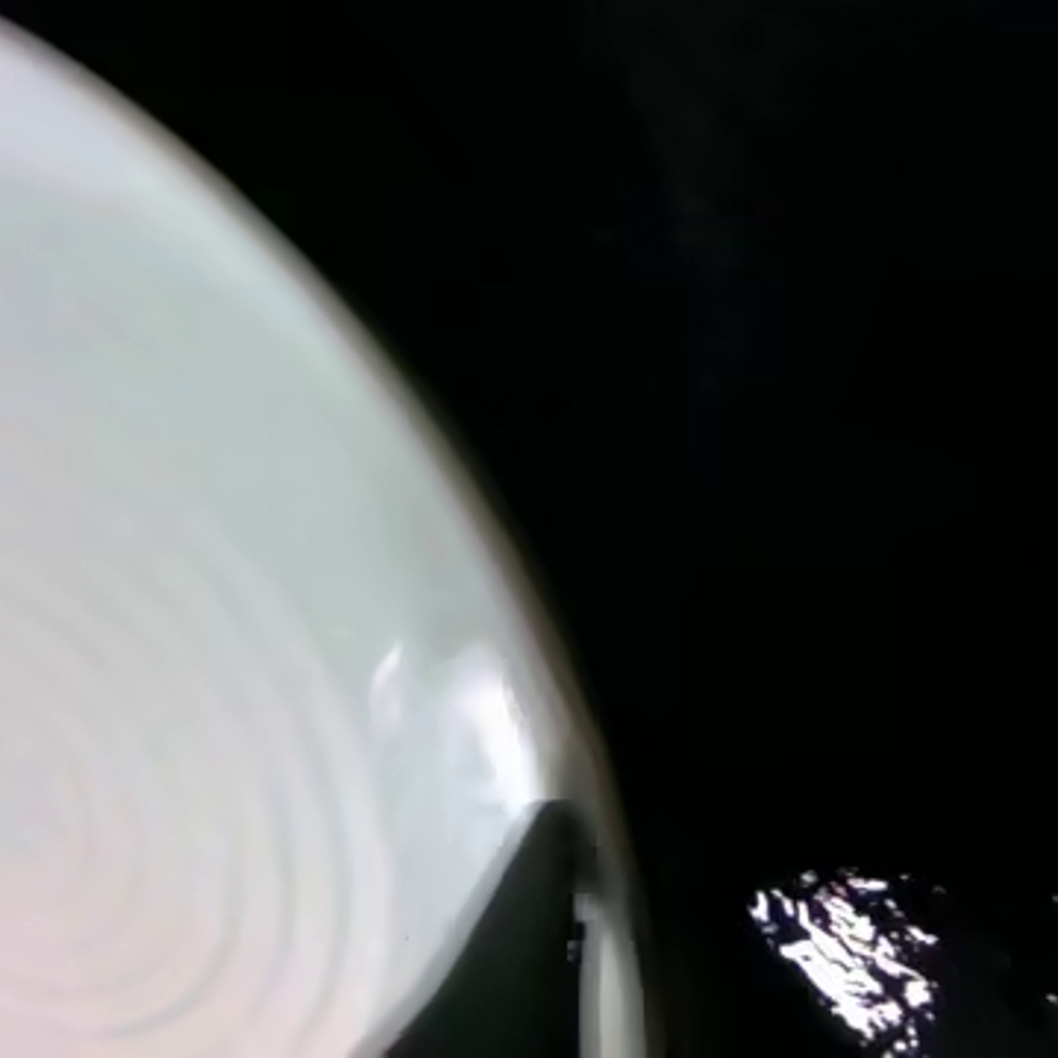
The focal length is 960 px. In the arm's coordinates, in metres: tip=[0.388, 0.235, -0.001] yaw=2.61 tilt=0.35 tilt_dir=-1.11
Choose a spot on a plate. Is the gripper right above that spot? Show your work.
Plate: at (130, 733)
Spot straight below the gripper: (611, 828)
Error right in the picture ≈ -0.063 m
Error up in the picture ≈ 0.001 m
Picture right, in the arm's axes = (cos(yaw), sin(yaw)) = (cos(2.61), sin(2.61)) = (-0.862, 0.507)
Picture up, in the arm's axes = (-sin(yaw), cos(yaw)) = (-0.507, -0.862)
Move = error right * picture right + error up * picture up = -0.063 * (-0.862, 0.507) + 0.001 * (-0.507, -0.862) = (0.054, -0.033) m
Goal = tip + move = (0.388, 0.235) + (0.054, -0.033) = (0.442, 0.202) m
Length of the move = sqrt(0.054^2 + (-0.033)^2) = 0.063 m
Lined up (within 0.02 m)? 0.063 >= 0.02, so no
